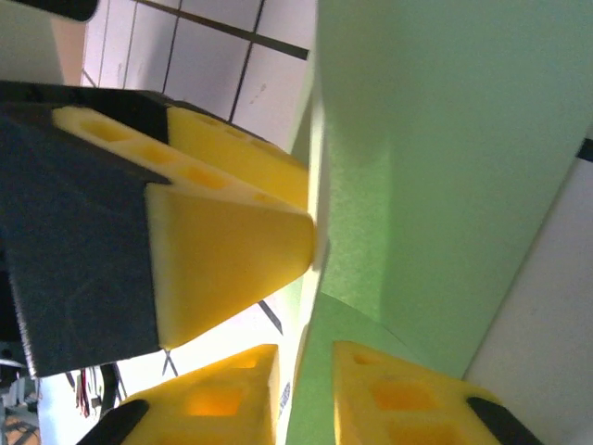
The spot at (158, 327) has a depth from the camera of 0.07 meters.
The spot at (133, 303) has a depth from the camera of 0.07 meters.
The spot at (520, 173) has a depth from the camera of 0.08 meters.
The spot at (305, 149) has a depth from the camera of 0.14 meters.
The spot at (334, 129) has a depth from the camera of 0.13 meters.
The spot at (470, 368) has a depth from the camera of 0.09 meters.
